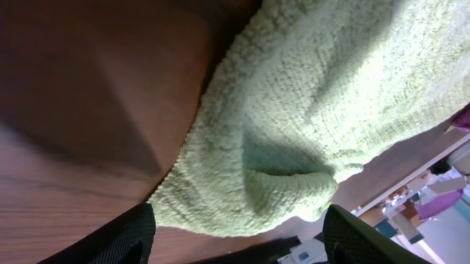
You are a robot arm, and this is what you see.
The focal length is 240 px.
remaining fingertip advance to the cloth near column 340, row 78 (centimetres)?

4.4 centimetres forward.

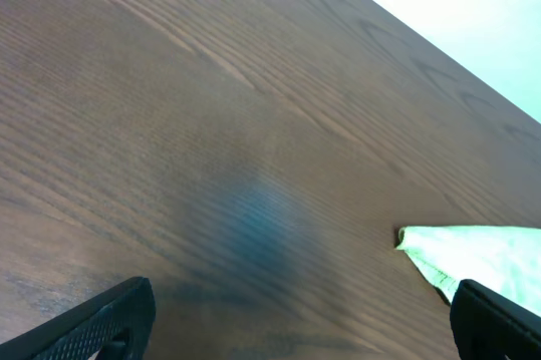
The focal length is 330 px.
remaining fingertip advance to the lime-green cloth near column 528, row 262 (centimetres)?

22.5 centimetres forward.

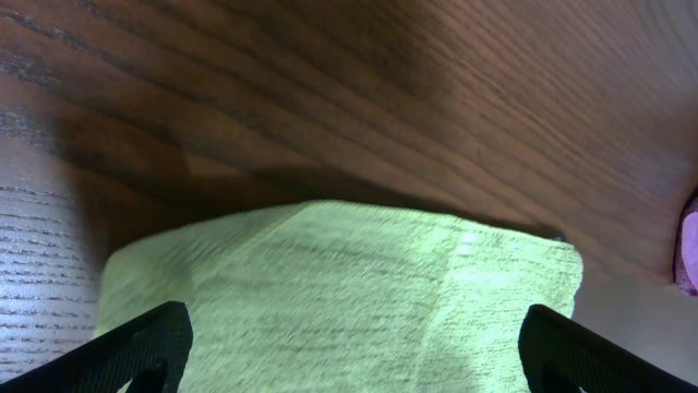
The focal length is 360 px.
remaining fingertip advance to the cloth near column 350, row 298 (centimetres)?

5.3 centimetres forward.

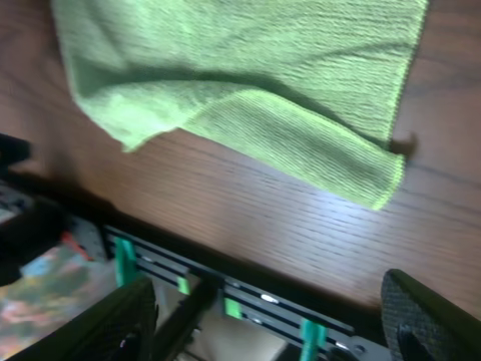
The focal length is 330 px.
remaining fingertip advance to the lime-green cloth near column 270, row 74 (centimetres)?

16.3 centimetres forward.

